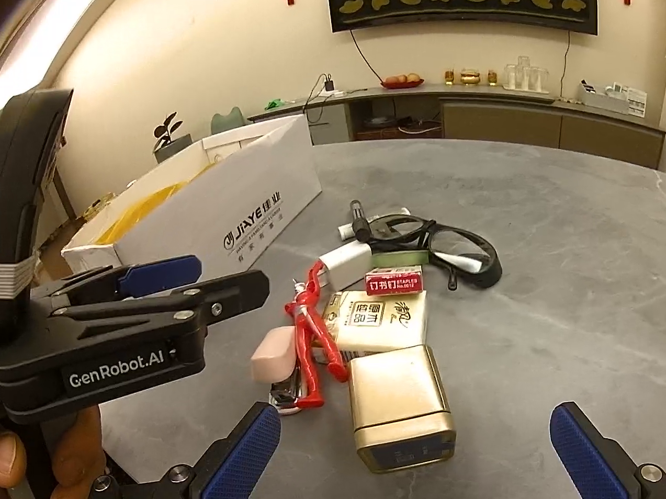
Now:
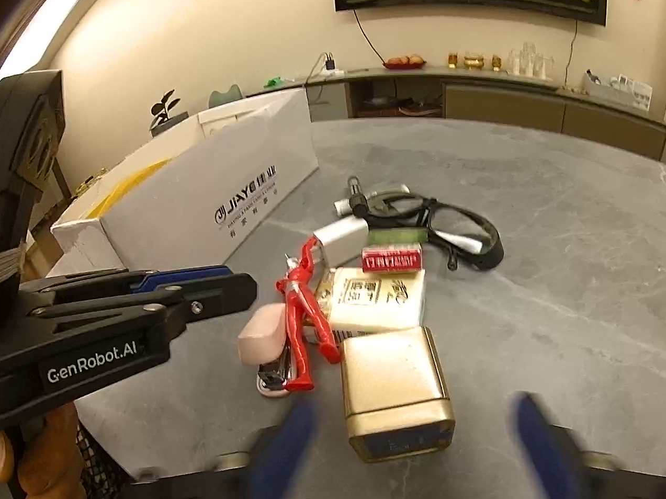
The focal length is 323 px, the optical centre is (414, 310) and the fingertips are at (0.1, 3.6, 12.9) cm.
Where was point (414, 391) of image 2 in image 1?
[417, 405]
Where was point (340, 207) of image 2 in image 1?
[344, 231]
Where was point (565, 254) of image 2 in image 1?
[562, 269]
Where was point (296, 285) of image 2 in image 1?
[304, 308]
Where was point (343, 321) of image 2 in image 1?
[350, 342]
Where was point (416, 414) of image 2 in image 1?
[419, 426]
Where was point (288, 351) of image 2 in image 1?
[298, 371]
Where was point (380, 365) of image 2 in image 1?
[384, 382]
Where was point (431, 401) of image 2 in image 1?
[433, 414]
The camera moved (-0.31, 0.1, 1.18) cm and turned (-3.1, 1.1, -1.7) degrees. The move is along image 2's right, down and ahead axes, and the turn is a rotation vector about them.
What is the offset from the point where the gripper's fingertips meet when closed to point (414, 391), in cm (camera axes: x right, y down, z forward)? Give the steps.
Same point in image 1: (417, 405)
Lens distortion: small
Corrected for the turn = (417, 405) rotated by (3.1, -1.1, 1.7) degrees = (408, 386)
Shift in x = 408 − 414 = -6 px, too small to triangulate
Depth ≈ 13.6 cm
Right of the camera = (x − centre x) × depth / focal length = (414 − 414) × 13.6 / 323 = 0.0 cm
Down from the camera = (y − centre y) × depth / focal length = (391 − 310) × 13.6 / 323 = 3.4 cm
From the fingertips = (right, down, depth) − fingertips = (0.0, 3.4, 13.6) − (0.1, 3.6, 12.9) = (-0.1, -0.2, 0.7) cm
If I closed now, would that point be between the fingertips? maybe
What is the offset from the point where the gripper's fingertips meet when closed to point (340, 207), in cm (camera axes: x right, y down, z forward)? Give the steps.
Same point in image 1: (344, 231)
Lens distortion: small
Corrected for the turn = (344, 231) rotated by (3.1, -1.1, 1.7) degrees = (339, 210)
Shift in y = 210 − 207 = 3 px, too small to triangulate
Depth ≈ 31.1 cm
Right of the camera ≈ -7.5 cm
Down from the camera ≈ -10.5 cm
From the fingertips = (right, down, depth) − fingertips = (-7.5, -10.5, 31.1) − (0.1, 3.6, 12.9) = (-7.6, -14.1, 18.2) cm
If I closed now, would that point be between the fingertips? no
